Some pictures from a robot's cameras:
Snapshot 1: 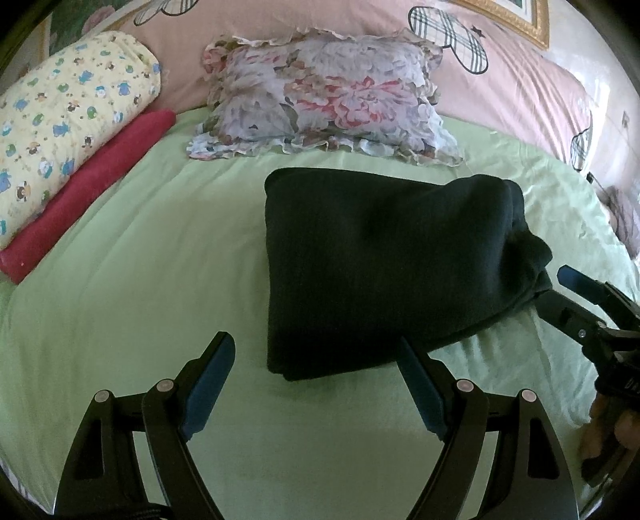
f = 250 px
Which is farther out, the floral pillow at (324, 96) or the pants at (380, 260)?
The floral pillow

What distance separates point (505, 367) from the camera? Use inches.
5.7 inches

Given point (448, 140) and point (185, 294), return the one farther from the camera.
Point (448, 140)

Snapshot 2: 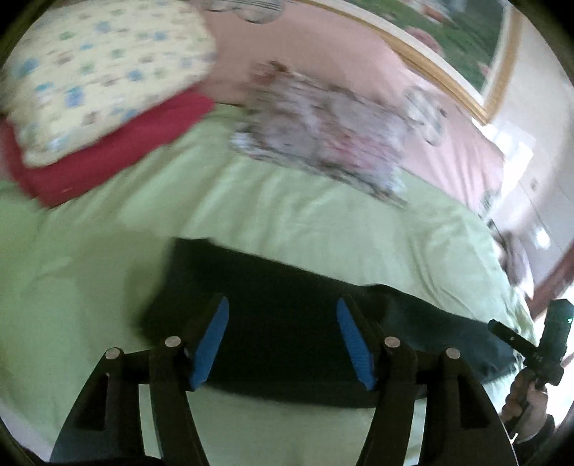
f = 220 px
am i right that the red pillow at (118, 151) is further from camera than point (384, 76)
No

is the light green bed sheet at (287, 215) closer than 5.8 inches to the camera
No

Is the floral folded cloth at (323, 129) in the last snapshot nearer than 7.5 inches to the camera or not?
No

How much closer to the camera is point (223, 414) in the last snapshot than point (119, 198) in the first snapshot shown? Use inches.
4.8 inches

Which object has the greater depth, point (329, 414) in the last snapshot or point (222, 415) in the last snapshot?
Point (329, 414) in the last snapshot

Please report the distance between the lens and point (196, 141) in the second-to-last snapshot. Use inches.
14.1 inches

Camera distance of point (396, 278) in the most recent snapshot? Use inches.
13.9 inches

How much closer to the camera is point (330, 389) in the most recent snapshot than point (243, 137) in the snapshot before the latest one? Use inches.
6.7 inches

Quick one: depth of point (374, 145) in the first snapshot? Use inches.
13.5 inches

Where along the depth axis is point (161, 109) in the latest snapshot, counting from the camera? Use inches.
14.2 inches

